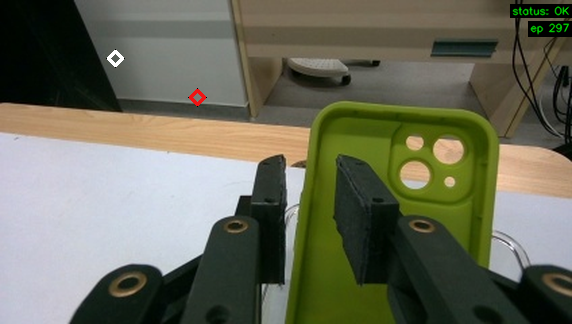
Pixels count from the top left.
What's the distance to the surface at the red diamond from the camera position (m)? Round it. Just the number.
1.54
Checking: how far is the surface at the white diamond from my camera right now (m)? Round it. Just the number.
1.50
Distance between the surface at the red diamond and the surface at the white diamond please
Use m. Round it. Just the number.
0.46
